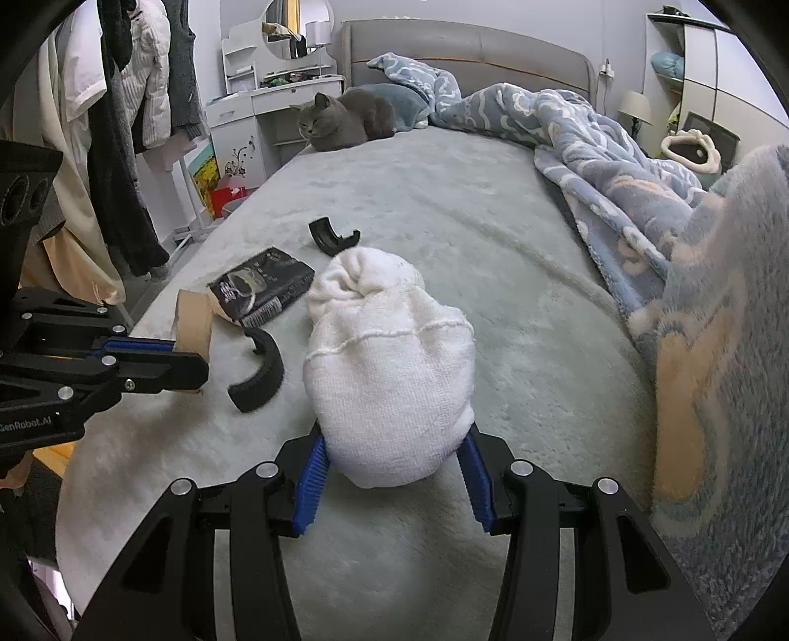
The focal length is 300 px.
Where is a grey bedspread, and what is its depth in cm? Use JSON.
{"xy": [469, 237], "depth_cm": 27.4}
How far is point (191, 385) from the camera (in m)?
0.114
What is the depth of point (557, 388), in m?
0.151
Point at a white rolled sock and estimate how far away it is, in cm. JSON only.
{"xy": [390, 380], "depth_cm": 9.4}
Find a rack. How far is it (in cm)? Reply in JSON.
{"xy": [182, 194], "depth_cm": 107.1}
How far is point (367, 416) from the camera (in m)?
0.091
